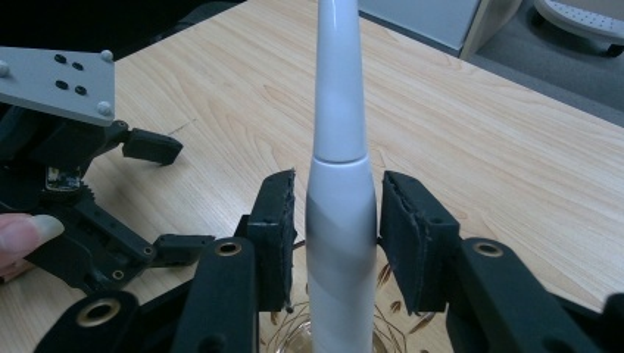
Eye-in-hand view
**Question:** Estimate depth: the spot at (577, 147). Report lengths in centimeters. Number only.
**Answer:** 28.2

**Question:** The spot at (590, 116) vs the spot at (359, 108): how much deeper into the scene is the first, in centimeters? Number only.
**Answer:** 22.4

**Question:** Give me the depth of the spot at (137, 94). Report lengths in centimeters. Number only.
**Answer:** 33.4

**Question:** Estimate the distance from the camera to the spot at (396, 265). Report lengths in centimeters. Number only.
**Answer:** 8.5

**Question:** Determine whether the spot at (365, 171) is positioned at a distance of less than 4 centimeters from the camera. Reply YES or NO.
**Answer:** NO

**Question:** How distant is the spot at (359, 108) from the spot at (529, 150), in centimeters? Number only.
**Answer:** 27.0

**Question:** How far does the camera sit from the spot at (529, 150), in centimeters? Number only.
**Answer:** 28.0

